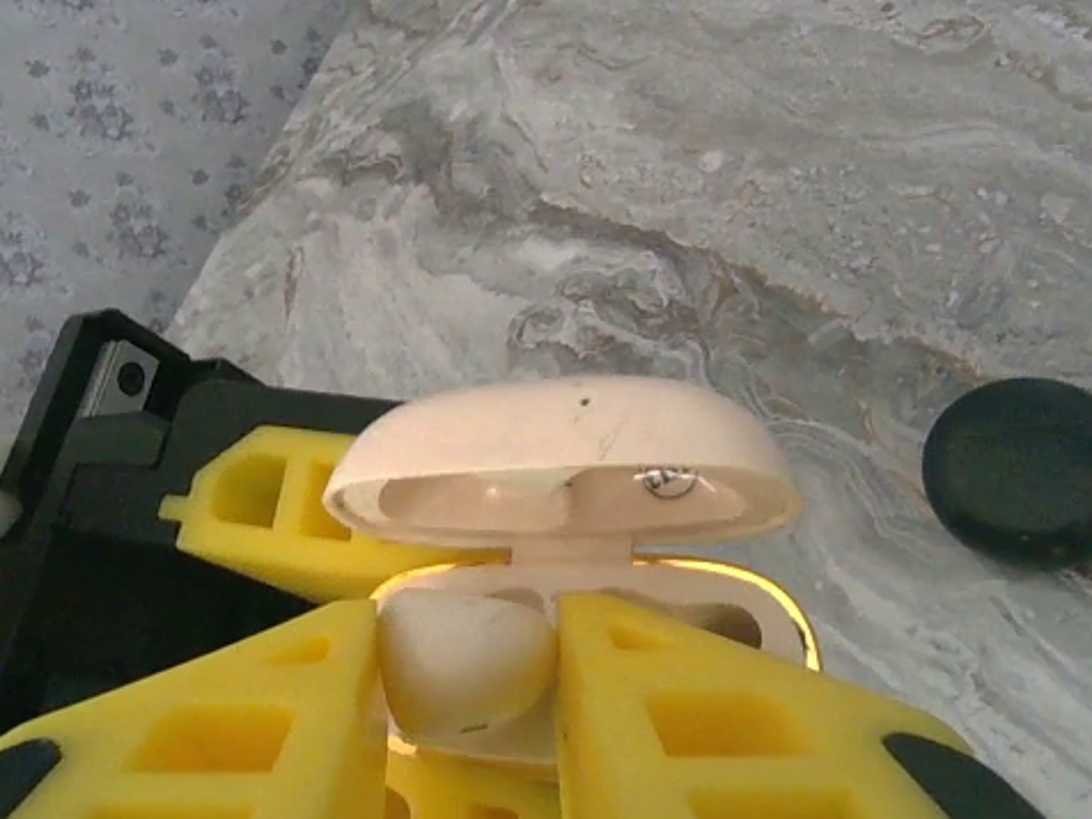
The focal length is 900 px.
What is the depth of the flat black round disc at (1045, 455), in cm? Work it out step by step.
Real size ≈ 4.8 cm
Edges: (982, 551), (1088, 392)
Size in pixels = √((1088 - 982)² + (551 - 392)²) = 191 px
Distance from the camera = focal length · real size / size in pixels = 900 · 4.8 / 191 = 22.6 cm
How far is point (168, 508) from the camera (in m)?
0.128
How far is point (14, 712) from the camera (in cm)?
12.2
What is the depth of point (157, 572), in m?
0.135
